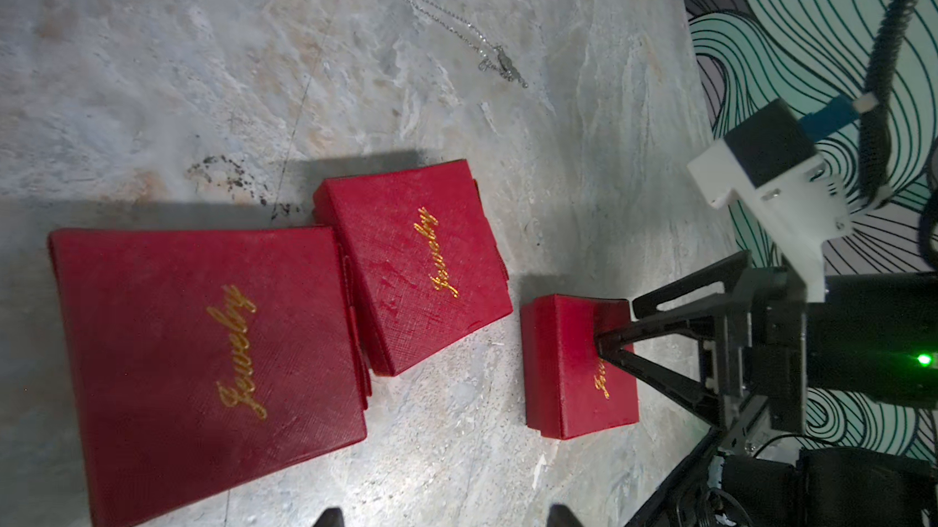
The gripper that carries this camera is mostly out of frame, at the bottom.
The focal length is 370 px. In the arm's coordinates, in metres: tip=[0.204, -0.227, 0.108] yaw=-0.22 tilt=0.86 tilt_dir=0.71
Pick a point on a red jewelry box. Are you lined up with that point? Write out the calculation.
Red jewelry box: pixel (221, 382)
Where the gripper would land if lowered straight down: (323, 454)
Offset right in the image ≈ -0.047 m
Offset up in the image ≈ 0.032 m
Image right, in the arm's axes = (cos(yaw), sin(yaw)) = (cos(-0.22), sin(-0.22)) = (0.976, -0.218)
Image up, in the arm's axes = (-sin(yaw), cos(yaw)) = (0.218, 0.976)
Move = offset right × image right + offset up × image up = -0.047 × (0.976, -0.218) + 0.032 × (0.218, 0.976) = (-0.039, 0.041) m
Target = tip + move = (0.204, -0.227) + (-0.039, 0.041) = (0.165, -0.186) m
Length of the move = √((-0.039)² + 0.041²) = 0.057 m
Lined up (within 0.02 m)? 0.057 ≥ 0.02, so no
